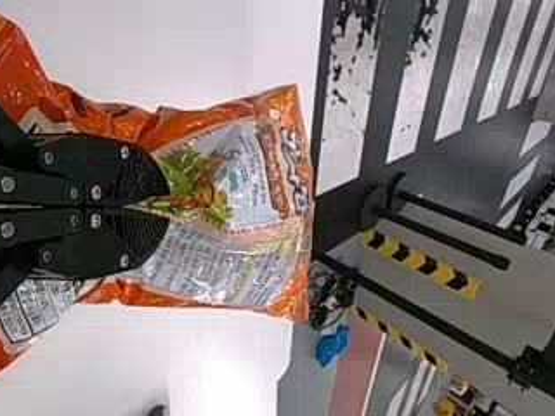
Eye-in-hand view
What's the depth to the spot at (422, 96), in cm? 248.3
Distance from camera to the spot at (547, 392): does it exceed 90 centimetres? Yes.
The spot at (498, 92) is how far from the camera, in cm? 368.0
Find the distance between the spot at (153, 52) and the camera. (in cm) 35.0
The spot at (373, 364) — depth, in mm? 4133
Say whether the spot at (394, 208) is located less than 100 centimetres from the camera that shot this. No.
